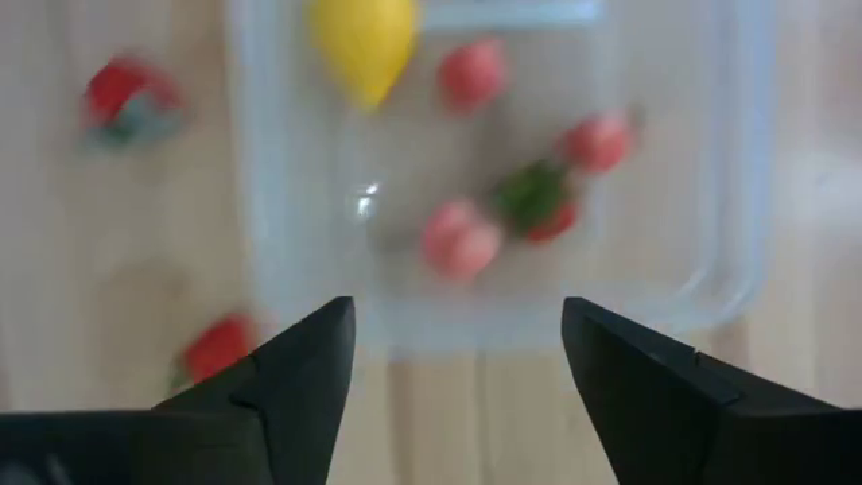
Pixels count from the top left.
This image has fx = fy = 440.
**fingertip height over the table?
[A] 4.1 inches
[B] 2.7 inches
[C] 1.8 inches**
A

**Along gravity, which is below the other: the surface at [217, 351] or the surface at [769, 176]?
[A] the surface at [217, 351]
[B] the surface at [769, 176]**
B

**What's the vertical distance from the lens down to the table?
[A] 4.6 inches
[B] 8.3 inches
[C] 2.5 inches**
B

